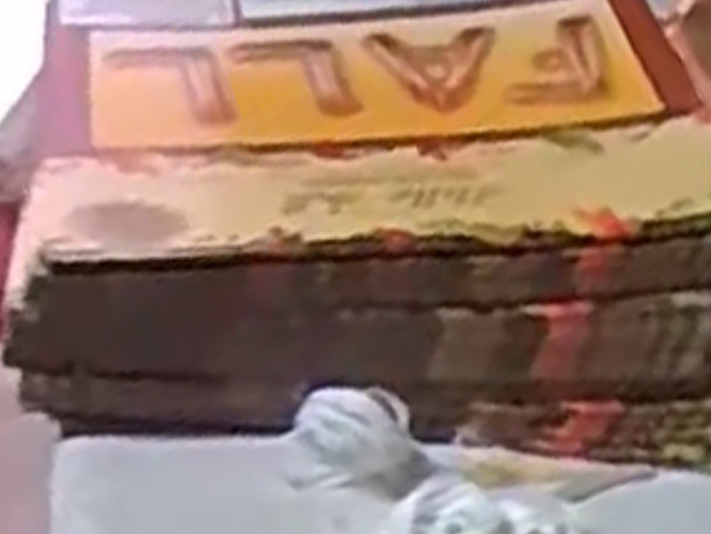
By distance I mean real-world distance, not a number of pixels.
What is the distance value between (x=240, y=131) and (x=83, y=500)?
0.389 feet

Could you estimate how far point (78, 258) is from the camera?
1.504ft

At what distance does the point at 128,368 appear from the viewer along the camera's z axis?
0.476 m

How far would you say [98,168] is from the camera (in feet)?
1.603

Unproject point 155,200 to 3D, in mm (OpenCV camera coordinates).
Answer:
(-55, -18, 476)

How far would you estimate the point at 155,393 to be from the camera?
48.6 centimetres

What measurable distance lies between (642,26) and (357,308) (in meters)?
0.177

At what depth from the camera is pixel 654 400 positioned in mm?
488

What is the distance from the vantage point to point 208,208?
47.5 cm

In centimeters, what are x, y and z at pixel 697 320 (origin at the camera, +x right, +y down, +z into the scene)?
(9.3, 1.4, 47.6)

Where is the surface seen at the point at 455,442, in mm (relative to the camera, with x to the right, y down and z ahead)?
(28, 49, 487)

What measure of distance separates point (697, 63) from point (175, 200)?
23.4 centimetres

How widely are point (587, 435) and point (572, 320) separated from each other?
0.124 feet

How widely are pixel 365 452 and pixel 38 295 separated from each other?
0.324ft

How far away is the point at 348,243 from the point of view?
463 mm

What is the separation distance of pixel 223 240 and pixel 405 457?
7.9cm

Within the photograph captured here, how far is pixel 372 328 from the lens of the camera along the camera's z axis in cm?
47.3

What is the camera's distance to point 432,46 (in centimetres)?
55.3
